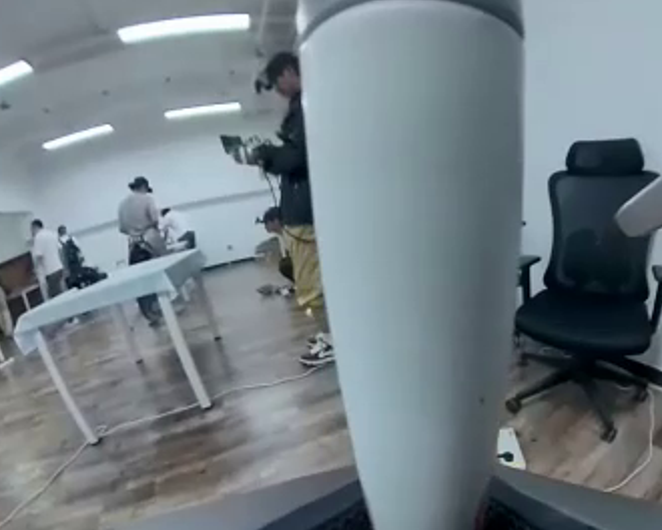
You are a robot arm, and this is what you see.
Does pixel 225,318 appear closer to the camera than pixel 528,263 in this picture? No
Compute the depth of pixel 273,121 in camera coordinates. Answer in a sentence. The photo places pixel 273,121 at a depth of 6.01 m.
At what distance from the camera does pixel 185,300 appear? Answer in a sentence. From where the picture was taken, pixel 185,300 is about 4.29 m away.
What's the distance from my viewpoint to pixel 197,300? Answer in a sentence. The estimated depth of pixel 197,300 from the camera is 4.33 m.
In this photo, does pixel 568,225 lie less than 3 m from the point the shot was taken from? Yes
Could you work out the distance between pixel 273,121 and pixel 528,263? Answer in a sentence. distance from pixel 273,121 to pixel 528,263 is roughly 6.03 m
